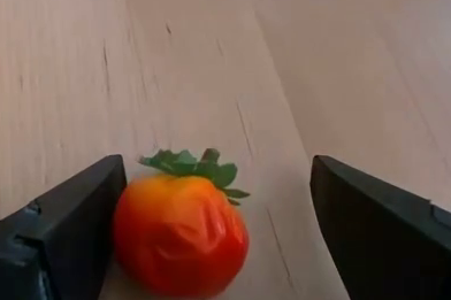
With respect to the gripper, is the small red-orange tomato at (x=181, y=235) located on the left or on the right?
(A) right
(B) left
B
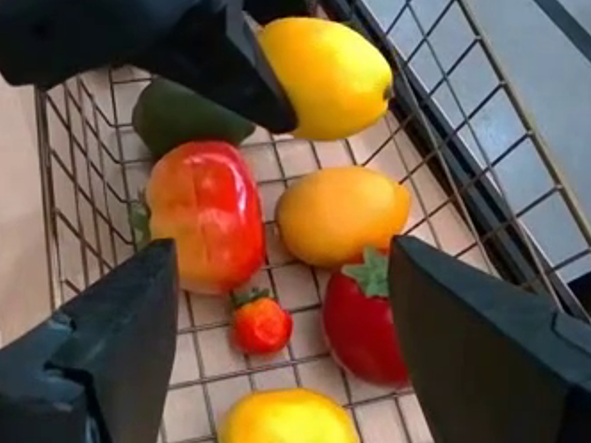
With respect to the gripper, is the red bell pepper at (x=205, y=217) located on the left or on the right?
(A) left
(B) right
A
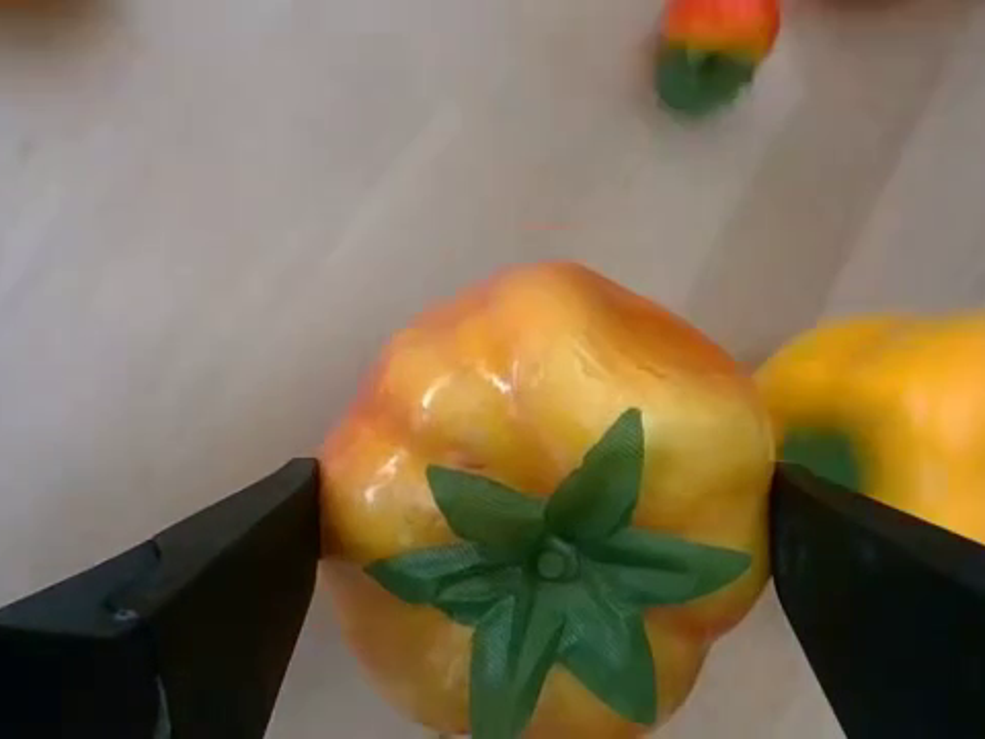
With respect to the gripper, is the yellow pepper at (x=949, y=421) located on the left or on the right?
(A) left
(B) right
B
